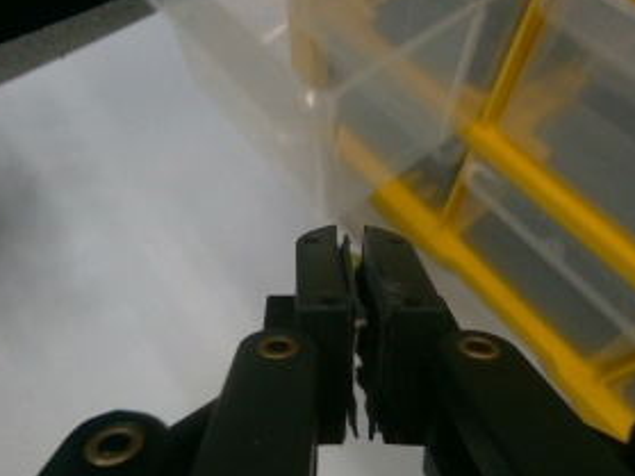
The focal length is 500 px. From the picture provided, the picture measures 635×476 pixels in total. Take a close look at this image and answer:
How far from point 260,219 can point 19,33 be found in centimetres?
120.7

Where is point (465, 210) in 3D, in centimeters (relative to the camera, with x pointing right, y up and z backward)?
(8.5, 1.6, -28.7)

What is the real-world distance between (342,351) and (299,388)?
0.018 meters

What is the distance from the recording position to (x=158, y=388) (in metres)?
0.296

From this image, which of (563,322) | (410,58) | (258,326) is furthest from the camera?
(258,326)

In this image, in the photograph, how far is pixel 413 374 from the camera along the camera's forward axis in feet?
0.259

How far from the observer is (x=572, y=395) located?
0.911 feet

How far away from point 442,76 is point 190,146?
252mm

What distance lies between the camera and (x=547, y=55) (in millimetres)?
189

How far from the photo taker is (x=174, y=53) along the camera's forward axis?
1.421 feet

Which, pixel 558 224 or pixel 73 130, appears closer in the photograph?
pixel 558 224

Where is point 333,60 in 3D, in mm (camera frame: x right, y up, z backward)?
(9, 102, -285)

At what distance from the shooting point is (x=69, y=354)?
1.007ft

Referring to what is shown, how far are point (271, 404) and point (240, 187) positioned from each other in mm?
314

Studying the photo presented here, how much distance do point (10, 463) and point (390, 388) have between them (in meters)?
0.294

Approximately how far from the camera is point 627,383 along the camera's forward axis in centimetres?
25.0

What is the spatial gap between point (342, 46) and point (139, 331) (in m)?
0.212

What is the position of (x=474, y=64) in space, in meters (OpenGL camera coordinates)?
(0.058, 0.065, -0.187)

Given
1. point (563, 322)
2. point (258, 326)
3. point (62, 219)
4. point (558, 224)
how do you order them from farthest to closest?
1. point (62, 219)
2. point (258, 326)
3. point (563, 322)
4. point (558, 224)

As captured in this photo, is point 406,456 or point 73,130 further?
point 73,130

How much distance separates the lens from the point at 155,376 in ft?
0.983

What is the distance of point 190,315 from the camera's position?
0.318 metres

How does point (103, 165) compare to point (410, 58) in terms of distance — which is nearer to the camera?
point (410, 58)
